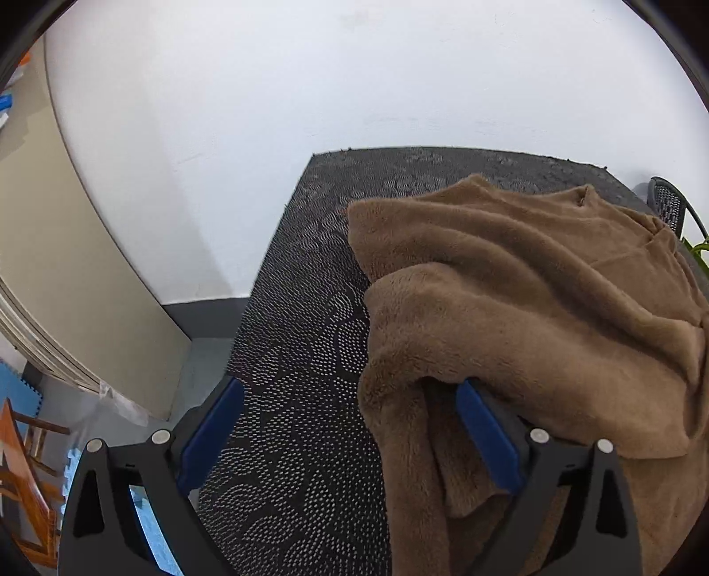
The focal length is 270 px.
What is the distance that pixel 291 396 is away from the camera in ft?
0.53

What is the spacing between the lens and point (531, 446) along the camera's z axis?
2.28 inches

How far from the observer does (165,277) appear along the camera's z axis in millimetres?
784

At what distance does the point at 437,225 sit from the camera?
169 mm

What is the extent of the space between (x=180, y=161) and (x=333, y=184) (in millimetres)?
428

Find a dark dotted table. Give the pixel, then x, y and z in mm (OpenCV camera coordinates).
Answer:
(301, 354), at (-33, 36, 183)

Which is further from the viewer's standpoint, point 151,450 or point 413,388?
point 413,388

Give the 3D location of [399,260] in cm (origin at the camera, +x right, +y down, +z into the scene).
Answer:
(3.2, -2.6, 16.9)

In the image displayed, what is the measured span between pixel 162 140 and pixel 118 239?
1.404 feet

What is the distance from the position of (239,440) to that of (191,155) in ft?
2.02

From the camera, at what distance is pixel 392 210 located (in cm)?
18.2

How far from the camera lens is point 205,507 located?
0.11 m

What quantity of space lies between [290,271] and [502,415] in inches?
8.25

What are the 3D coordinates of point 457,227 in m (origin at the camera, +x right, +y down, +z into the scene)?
(0.072, -0.049, 0.167)

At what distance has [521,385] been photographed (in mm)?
88

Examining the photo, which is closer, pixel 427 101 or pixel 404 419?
pixel 404 419

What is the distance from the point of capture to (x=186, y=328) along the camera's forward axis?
1010mm

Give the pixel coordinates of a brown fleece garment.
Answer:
(509, 310)

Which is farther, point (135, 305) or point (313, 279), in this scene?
point (135, 305)
